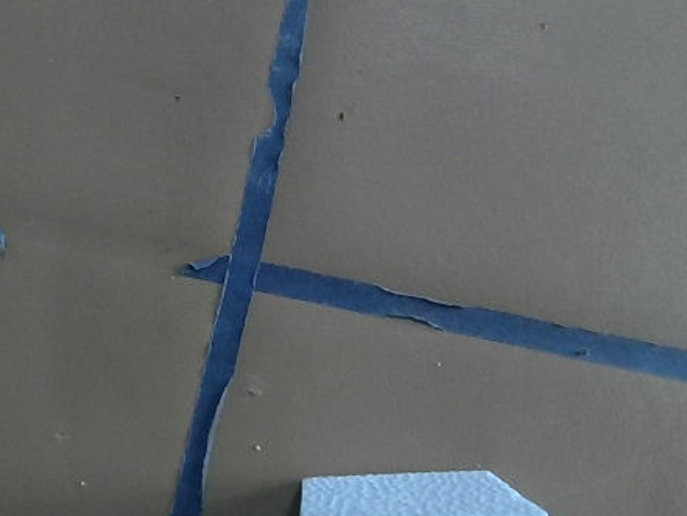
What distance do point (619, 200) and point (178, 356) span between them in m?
0.152

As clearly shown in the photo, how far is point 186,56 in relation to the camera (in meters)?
0.239

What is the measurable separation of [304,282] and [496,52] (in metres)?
0.099

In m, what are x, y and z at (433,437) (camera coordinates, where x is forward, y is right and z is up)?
(0.230, 0.029, -0.057)

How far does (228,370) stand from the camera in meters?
0.229

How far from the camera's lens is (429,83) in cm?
24.2

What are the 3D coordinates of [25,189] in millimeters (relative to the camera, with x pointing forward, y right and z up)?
(232, -105, 23)

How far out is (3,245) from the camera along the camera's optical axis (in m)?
0.230

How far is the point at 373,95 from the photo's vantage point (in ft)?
0.789

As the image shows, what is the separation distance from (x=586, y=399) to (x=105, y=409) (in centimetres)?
15.4

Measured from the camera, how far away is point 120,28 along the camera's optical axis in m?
0.239

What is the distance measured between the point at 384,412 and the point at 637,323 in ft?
0.283

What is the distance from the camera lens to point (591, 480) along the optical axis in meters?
0.231

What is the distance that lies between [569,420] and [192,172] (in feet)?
0.477

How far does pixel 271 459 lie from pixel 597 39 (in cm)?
17.3

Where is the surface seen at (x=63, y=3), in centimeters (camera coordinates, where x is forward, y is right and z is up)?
(23.9, -9.4, 8.5)

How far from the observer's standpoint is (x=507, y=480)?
230 millimetres

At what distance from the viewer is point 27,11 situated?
238 millimetres
